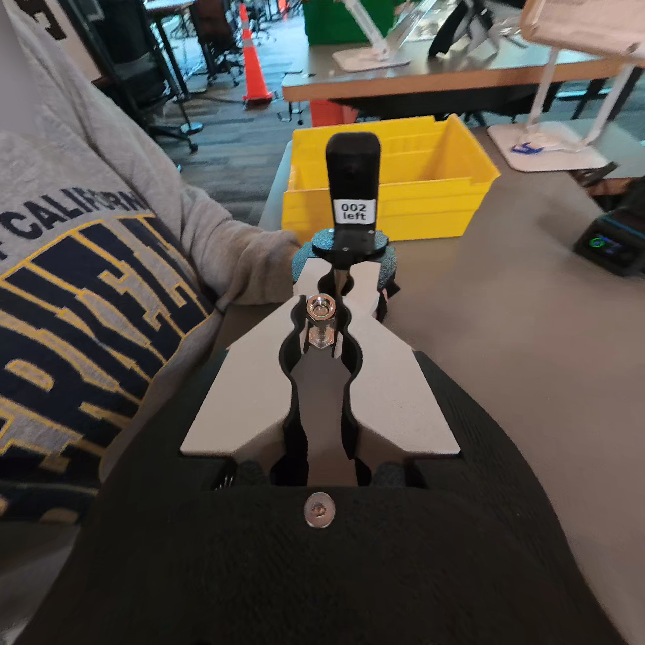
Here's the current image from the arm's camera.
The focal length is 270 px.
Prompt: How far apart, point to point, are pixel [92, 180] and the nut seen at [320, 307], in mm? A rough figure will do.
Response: 274mm

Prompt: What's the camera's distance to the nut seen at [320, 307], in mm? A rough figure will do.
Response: 150mm

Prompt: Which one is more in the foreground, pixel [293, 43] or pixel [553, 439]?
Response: pixel [553, 439]

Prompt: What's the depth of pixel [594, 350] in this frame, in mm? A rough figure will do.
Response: 303mm

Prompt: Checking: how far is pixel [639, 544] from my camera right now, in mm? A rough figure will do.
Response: 208mm

